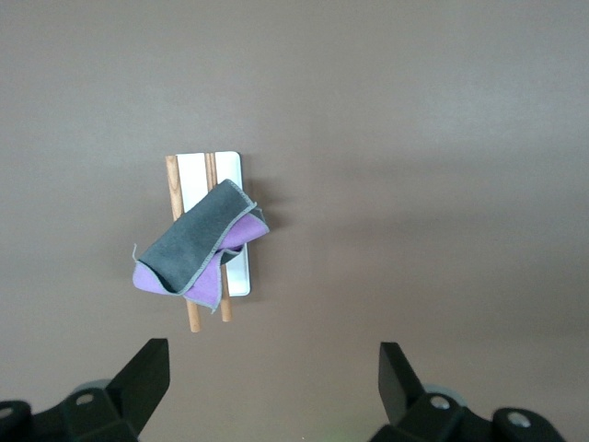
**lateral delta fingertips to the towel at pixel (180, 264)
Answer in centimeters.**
13.7 centimeters to the left

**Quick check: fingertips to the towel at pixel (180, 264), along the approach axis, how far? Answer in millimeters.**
283 millimeters

